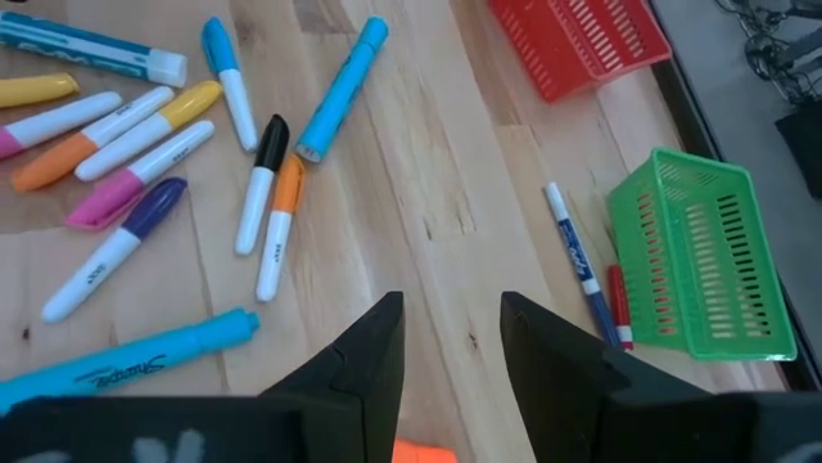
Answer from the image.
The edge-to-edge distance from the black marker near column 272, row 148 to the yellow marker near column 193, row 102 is 1.3 inches.
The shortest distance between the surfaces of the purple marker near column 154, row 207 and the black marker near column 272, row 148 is 1.2 inches.
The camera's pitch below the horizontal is 63 deg.
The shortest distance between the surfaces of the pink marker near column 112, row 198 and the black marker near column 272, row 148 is 1.0 inches.
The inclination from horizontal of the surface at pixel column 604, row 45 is 73 deg.
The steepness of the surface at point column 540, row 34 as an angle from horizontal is 79 deg.
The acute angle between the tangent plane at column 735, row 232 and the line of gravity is 8 deg.
